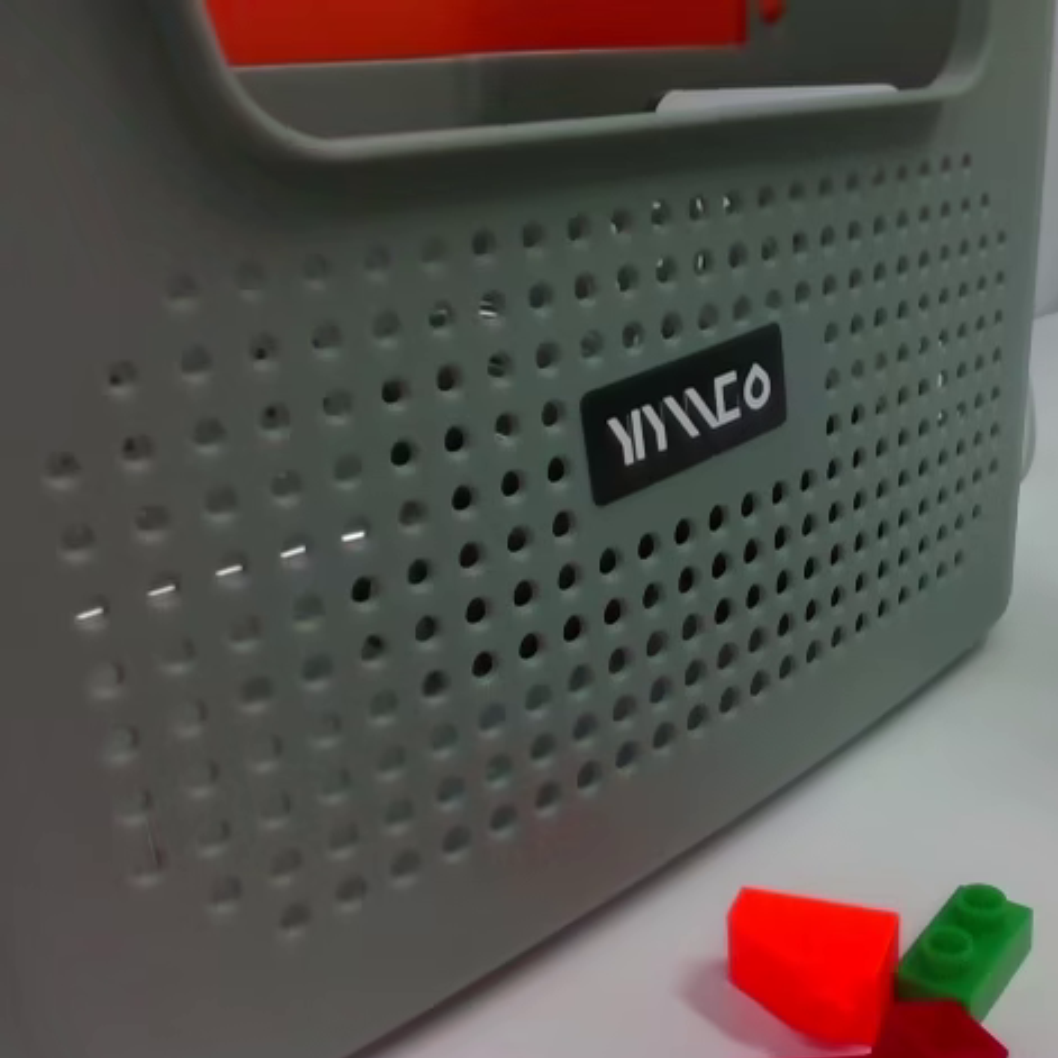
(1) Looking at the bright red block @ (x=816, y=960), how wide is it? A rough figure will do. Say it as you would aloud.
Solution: Two centimetres
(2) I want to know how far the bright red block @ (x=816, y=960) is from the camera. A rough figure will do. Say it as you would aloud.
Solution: Twenty-five centimetres
